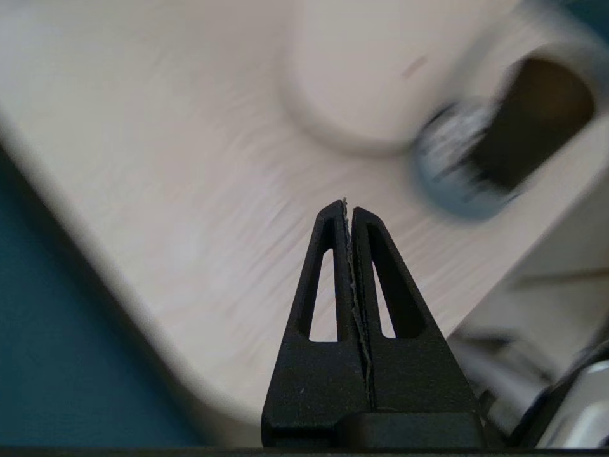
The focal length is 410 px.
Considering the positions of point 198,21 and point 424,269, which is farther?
point 198,21

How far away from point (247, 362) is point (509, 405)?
0.726m

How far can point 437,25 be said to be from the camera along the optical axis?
1.009 feet

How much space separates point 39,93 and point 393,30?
0.412m

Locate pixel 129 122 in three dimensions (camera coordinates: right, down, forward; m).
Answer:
(-0.200, -0.120, 0.474)

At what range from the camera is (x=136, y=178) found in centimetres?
44.3

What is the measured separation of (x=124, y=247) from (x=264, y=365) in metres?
0.179

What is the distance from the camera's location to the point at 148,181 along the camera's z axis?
0.442 metres

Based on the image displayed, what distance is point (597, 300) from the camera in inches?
46.40

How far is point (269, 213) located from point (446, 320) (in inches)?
8.17

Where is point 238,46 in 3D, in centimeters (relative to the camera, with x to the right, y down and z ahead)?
(-8.5, -23.4, 53.6)

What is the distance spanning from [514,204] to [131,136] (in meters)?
0.437

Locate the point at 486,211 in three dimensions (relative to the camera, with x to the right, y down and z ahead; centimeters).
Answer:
(17.9, -1.6, 40.5)

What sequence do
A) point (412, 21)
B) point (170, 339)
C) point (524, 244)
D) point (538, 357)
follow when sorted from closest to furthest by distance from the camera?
point (412, 21) → point (170, 339) → point (524, 244) → point (538, 357)

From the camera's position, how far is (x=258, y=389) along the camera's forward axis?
361mm

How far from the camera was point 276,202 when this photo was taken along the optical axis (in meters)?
0.441

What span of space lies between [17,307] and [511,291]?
1.167 metres

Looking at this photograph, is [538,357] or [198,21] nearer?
[198,21]

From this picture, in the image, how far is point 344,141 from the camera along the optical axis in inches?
17.75

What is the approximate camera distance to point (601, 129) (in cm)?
52.1

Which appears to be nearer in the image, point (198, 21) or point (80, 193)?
point (80, 193)

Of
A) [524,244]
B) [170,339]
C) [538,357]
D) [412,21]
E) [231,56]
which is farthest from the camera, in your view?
[538,357]

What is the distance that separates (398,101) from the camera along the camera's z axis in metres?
0.380
